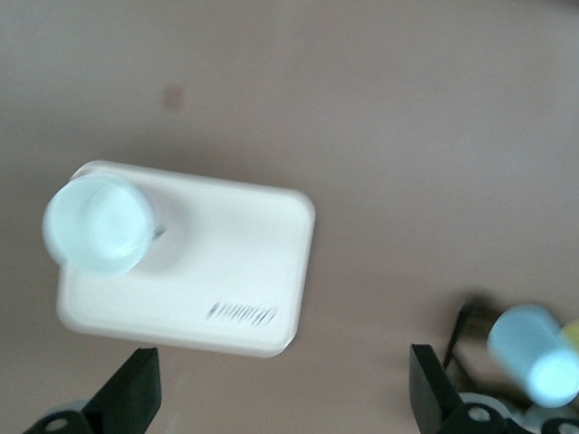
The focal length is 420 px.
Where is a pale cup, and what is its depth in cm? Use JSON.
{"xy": [101, 224], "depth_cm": 53.2}
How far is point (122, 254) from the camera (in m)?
0.529
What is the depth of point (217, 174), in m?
0.545
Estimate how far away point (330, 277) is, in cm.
57.0
